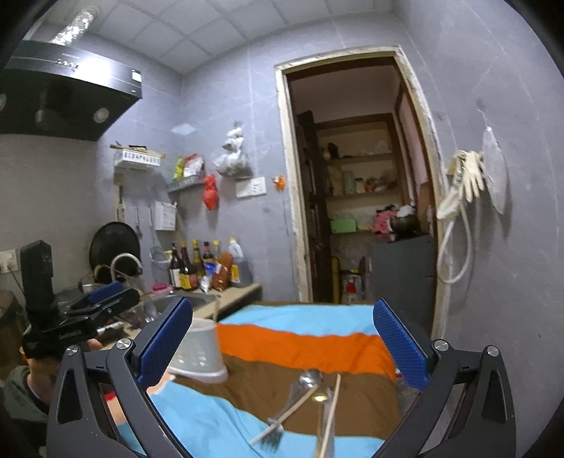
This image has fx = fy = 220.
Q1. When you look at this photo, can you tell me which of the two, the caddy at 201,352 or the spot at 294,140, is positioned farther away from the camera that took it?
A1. the spot at 294,140

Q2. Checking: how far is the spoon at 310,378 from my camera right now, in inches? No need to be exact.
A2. about 14 inches

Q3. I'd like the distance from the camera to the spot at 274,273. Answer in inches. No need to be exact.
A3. about 44 inches

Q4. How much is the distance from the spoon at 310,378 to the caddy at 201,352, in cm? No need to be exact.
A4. about 22 centimeters

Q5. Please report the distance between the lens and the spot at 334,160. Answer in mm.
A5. about 2178 millimeters

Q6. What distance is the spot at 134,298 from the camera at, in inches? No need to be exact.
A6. about 7 inches

